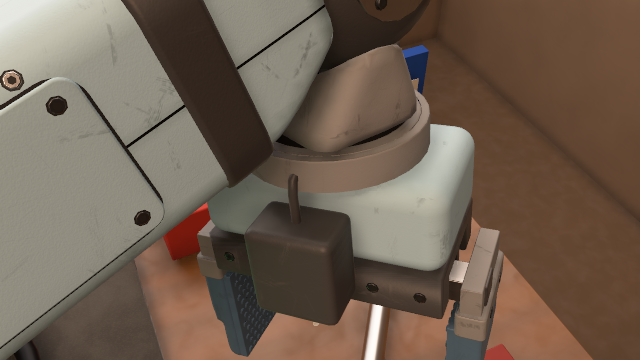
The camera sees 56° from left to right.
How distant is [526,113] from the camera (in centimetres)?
210.4

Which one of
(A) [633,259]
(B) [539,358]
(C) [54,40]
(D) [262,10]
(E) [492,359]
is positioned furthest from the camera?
(A) [633,259]

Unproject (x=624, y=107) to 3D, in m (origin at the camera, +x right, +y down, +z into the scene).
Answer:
(0.868, -0.207, 1.702)

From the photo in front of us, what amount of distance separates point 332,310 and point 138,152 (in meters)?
0.093

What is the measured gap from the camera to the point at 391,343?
1.951 feet

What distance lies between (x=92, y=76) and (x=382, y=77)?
86 millimetres

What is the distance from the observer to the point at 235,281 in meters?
0.267

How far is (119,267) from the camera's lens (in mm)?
151

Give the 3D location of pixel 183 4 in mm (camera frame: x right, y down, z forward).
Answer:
(-30, -38, 130)

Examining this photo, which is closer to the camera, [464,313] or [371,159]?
[371,159]

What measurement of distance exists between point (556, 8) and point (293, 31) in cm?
188.6

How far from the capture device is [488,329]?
0.239 metres

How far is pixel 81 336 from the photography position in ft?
1.925

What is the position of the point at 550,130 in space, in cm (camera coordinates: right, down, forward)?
(77.9, -16.7, 201.7)

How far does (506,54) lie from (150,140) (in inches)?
83.87

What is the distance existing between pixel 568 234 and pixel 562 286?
19.4cm

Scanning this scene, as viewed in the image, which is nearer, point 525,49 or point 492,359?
point 492,359

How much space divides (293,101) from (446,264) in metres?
0.087

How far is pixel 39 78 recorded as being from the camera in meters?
0.120

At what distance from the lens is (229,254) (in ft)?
0.790

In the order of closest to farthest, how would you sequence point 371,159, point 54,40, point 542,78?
point 54,40, point 371,159, point 542,78

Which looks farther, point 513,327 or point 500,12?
point 500,12

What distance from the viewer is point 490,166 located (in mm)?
1948
